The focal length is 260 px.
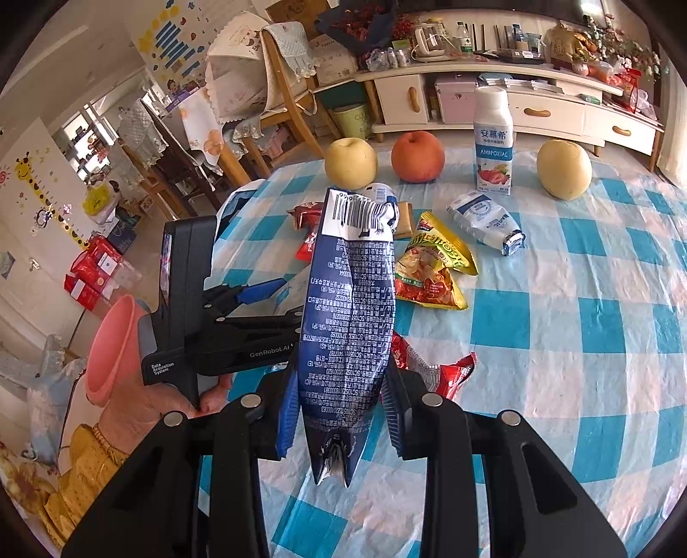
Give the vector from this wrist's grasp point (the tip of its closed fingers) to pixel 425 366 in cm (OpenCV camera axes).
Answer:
(5.4, 2.0, 4.1)

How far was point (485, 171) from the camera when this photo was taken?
27.3 cm

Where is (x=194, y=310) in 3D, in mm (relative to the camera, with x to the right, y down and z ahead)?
(-100, 17, 154)

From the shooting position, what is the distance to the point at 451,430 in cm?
6.0

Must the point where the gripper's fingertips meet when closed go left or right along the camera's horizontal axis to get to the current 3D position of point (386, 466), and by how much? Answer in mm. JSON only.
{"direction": "right", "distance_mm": 30}

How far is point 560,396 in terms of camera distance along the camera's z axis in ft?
0.475

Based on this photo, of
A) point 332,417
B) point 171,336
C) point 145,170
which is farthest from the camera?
point 145,170

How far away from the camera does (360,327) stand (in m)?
0.102

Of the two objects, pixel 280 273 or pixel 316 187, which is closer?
pixel 280 273

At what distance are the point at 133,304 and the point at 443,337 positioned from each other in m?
0.472

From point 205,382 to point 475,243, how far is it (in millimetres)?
287

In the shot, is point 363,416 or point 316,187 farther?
point 316,187

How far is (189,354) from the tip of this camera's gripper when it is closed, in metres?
0.104

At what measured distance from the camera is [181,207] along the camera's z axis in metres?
1.498

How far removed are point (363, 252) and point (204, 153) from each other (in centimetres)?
147.2

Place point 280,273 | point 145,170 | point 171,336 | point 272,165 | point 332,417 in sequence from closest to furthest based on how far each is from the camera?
1. point 332,417
2. point 171,336
3. point 280,273
4. point 145,170
5. point 272,165

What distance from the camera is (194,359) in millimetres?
147

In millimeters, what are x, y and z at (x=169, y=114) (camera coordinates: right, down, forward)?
(-949, -917, 970)

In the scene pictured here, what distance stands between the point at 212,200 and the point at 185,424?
1.597m

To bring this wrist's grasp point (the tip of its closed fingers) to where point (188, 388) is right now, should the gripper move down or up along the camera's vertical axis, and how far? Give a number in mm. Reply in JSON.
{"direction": "down", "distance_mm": 38}

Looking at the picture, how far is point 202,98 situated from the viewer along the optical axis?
3.173 feet

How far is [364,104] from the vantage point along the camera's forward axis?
4.179ft

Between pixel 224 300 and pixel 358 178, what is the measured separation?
0.247 meters

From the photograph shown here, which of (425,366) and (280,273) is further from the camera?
(280,273)

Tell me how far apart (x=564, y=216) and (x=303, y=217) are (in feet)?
1.118

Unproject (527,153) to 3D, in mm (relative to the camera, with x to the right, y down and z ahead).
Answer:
(294, -212, 315)

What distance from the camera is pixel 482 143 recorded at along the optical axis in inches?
9.67
